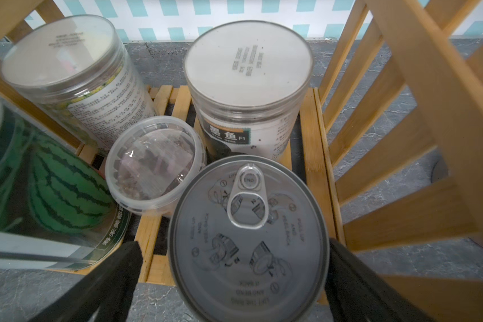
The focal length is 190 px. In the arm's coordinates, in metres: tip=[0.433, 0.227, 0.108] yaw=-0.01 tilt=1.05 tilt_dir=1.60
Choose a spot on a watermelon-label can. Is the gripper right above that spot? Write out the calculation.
Watermelon-label can: at (34, 183)
Going straight down, the gripper lands at: (230, 256)
Offset right in the picture ≈ -0.099 m
Offset up in the picture ≈ 0.028 m
Picture right, in the arm's axes = (cos(yaw), sin(yaw)) = (cos(-0.01), sin(-0.01)) = (1.000, -0.010)
Picture up, in the arm's axes = (-sin(yaw), cos(yaw)) = (0.010, 1.000)
Move = offset right * picture right + offset up * picture up = -0.099 * (1.000, -0.010) + 0.028 * (0.010, 1.000) = (-0.099, 0.029) m
New position = tip + move = (0.433, 0.227) + (-0.099, 0.029) = (0.334, 0.256) m
Distance to move = sqrt((-0.099)^2 + 0.029^2) = 0.103 m
Lined up (within 0.02 m)? 0.103 >= 0.02, so no
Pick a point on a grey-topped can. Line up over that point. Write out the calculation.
Grey-topped can: at (248, 233)
Going straight down, the gripper lands at: (230, 256)
Offset right in the picture ≈ 0.009 m
Offset up in the picture ≈ 0.009 m
Picture right, in the arm's axes = (cos(yaw), sin(yaw)) = (cos(-0.01), sin(-0.01)) = (1.000, -0.010)
Picture up, in the arm's axes = (-sin(yaw), cos(yaw)) = (0.010, 1.000)
Move = offset right * picture right + offset up * picture up = 0.009 * (1.000, -0.010) + 0.009 * (0.010, 1.000) = (0.009, 0.009) m
New position = tip + move = (0.433, 0.227) + (0.009, 0.009) = (0.442, 0.236) m
Distance to move = sqrt(0.009^2 + 0.009^2) = 0.013 m
Lined up already (within 0.02 m)? 0.013 < 0.02, so yes
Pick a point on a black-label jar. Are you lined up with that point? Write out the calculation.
Black-label jar: at (248, 59)
Going straight down, the gripper lands at: (230, 256)
Offset right in the picture ≈ 0.014 m
Offset up in the picture ≈ 0.107 m
Picture right, in the arm's axes = (cos(yaw), sin(yaw)) = (cos(-0.01), sin(-0.01)) = (1.000, -0.010)
Picture up, in the arm's axes = (-sin(yaw), cos(yaw)) = (0.010, 1.000)
Move = offset right * picture right + offset up * picture up = 0.014 * (1.000, -0.010) + 0.107 * (0.010, 1.000) = (0.015, 0.107) m
New position = tip + move = (0.433, 0.227) + (0.015, 0.107) = (0.448, 0.334) m
Distance to move = sqrt(0.015^2 + 0.107^2) = 0.108 m
Lined up (within 0.02 m)? 0.108 >= 0.02, so no
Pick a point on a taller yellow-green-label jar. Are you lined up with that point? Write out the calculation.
Taller yellow-green-label jar: at (61, 53)
Going straight down, the gripper lands at: (230, 256)
Offset right in the picture ≈ -0.129 m
Offset up in the picture ≈ 0.126 m
Picture right, in the arm's axes = (cos(yaw), sin(yaw)) = (cos(-0.01), sin(-0.01)) = (1.000, -0.010)
Picture up, in the arm's axes = (-sin(yaw), cos(yaw)) = (0.010, 1.000)
Move = offset right * picture right + offset up * picture up = -0.129 * (1.000, -0.010) + 0.126 * (0.010, 1.000) = (-0.128, 0.127) m
New position = tip + move = (0.433, 0.227) + (-0.128, 0.127) = (0.305, 0.354) m
Distance to move = sqrt((-0.128)^2 + 0.127^2) = 0.180 m
Lined up (within 0.02 m)? 0.180 >= 0.02, so no
